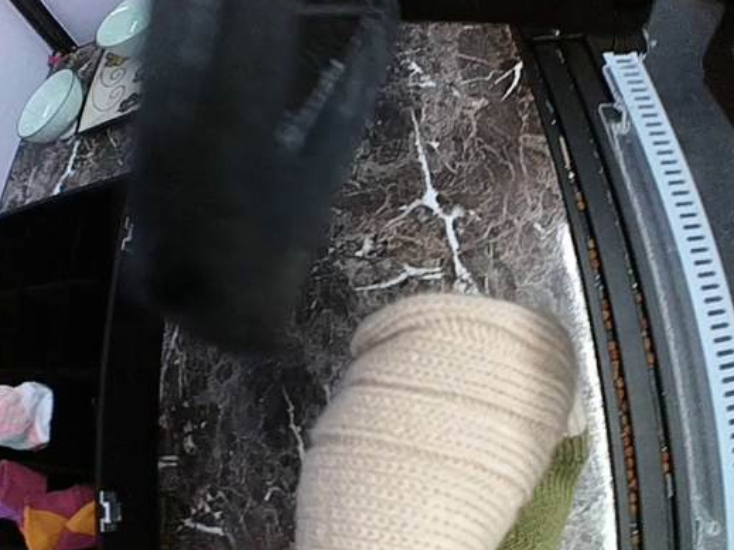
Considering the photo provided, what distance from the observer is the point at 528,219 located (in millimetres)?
381

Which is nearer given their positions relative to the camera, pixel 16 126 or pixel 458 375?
pixel 458 375

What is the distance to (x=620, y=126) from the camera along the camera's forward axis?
391 millimetres

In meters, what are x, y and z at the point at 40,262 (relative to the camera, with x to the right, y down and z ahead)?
(-0.345, -0.015, 0.433)

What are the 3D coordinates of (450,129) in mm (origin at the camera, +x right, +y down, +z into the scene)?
(76, -135, 431)

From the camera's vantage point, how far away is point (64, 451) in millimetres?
359

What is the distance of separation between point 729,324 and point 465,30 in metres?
0.392

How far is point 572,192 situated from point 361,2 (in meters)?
0.360

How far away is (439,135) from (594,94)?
0.528 ft

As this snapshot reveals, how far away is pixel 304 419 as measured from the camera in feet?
1.184

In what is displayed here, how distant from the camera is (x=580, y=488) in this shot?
297mm

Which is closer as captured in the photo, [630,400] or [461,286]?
[630,400]

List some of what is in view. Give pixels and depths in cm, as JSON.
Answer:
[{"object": "black compartment box", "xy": [136, 410], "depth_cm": 35.8}, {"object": "slotted white rail", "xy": [702, 270], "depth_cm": 32.8}]

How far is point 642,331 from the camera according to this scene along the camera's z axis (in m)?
0.329

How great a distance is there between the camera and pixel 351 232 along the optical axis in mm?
412

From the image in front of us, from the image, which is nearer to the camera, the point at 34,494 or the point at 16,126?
the point at 34,494

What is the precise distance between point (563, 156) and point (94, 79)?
619mm

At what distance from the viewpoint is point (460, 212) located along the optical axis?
0.397 m
